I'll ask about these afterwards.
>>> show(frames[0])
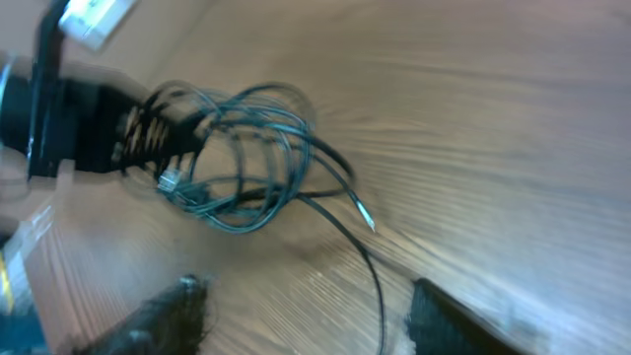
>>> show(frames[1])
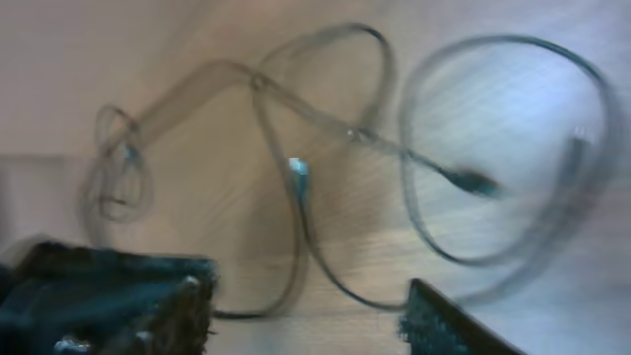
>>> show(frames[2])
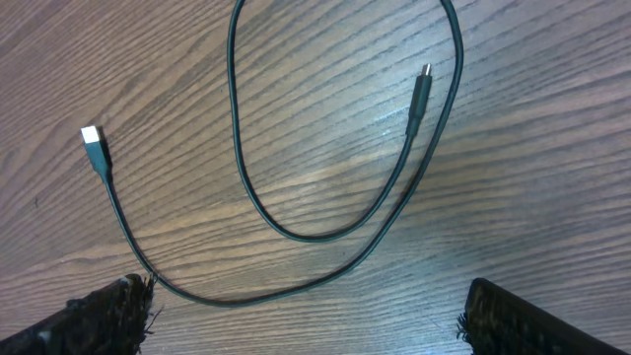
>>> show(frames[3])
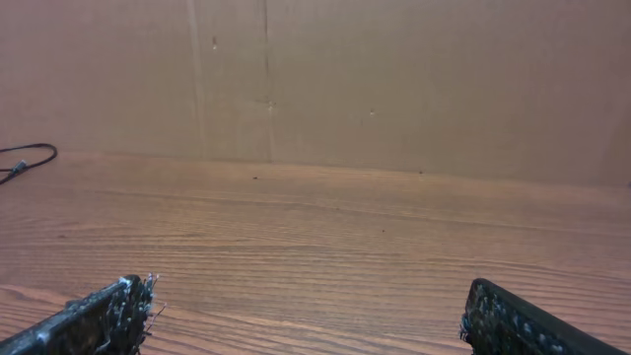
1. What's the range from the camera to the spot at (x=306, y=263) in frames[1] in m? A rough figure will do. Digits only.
0.39
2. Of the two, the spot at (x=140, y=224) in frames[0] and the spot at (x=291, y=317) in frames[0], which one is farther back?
spot at (x=140, y=224) in frames[0]
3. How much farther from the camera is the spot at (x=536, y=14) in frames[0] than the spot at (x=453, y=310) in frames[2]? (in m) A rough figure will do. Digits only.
0.17
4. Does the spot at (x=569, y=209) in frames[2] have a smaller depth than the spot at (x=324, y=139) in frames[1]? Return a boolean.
true
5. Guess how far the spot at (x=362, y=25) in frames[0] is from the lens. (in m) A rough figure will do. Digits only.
0.52
